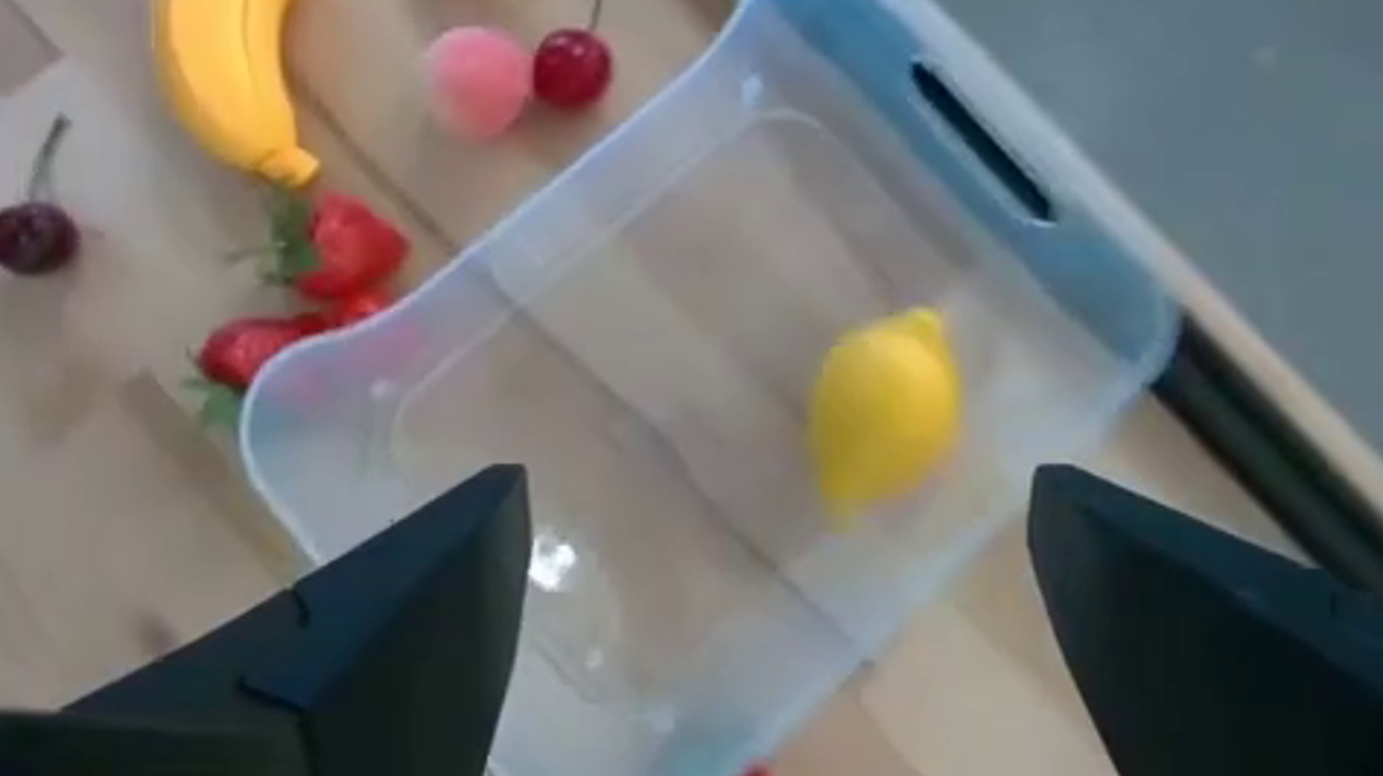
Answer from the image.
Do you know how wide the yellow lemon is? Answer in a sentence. To grasp the yellow lemon, the gripper must open about 4.5 centimetres.
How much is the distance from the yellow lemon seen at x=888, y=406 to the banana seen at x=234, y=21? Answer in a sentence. The Euclidean distance from the yellow lemon to the banana measures 21.8 centimetres.
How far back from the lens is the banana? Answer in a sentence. Looking through the camera, the banana is about 27.3 centimetres away.
